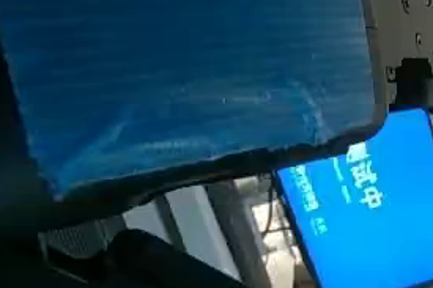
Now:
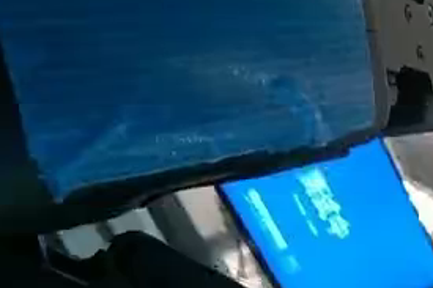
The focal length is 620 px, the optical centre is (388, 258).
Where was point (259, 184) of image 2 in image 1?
hidden
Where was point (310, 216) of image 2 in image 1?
[346, 182]
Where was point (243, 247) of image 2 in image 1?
[274, 201]
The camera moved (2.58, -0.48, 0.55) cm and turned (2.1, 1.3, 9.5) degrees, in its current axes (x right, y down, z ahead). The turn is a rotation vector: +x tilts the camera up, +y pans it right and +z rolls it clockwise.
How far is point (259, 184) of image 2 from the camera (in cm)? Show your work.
In image 1: hidden, so can't triangulate
Estimated depth ≈ 126.5 cm
